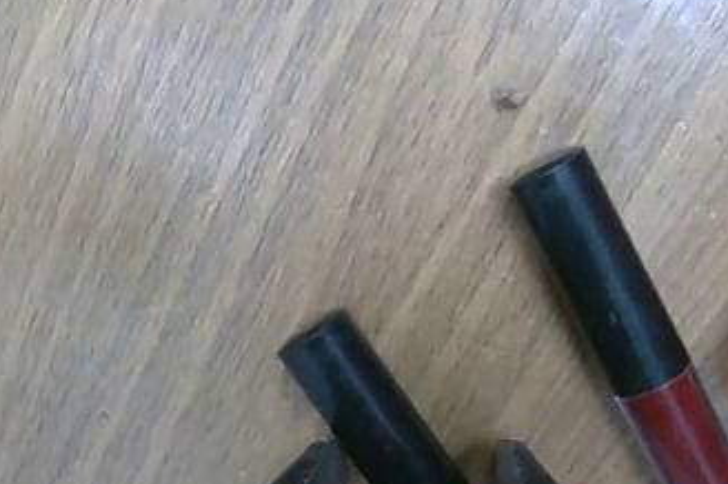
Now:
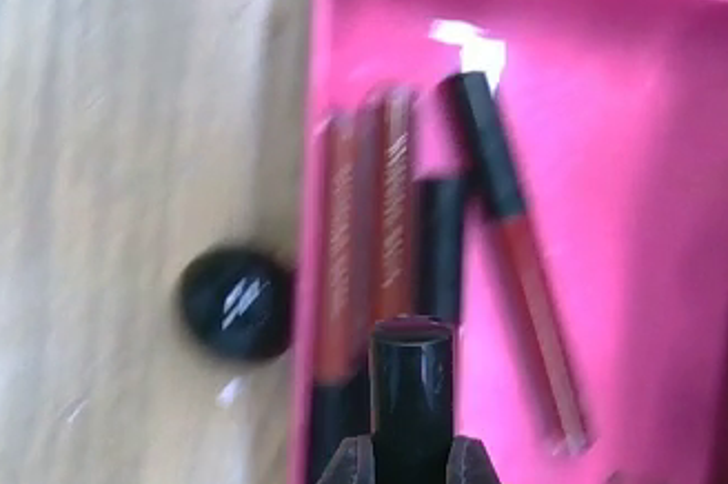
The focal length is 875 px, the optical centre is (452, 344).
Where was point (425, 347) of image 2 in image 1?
moved
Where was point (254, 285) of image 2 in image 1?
out of view
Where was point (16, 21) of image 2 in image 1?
out of view
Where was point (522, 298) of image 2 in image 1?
out of view
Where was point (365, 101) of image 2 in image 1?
out of view
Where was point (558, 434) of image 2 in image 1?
out of view
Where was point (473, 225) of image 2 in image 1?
out of view
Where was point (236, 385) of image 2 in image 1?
out of view
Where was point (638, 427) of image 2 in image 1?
out of view
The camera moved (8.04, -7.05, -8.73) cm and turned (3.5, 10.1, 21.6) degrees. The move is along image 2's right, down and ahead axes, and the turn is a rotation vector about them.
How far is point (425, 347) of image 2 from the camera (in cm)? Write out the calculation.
Match in image 1: it moved, so can't triangulate
Estimated depth ≈ 13.5 cm
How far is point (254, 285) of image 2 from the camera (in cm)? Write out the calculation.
Match in image 1: out of view, so can't triangulate
Estimated depth ≈ 19.7 cm
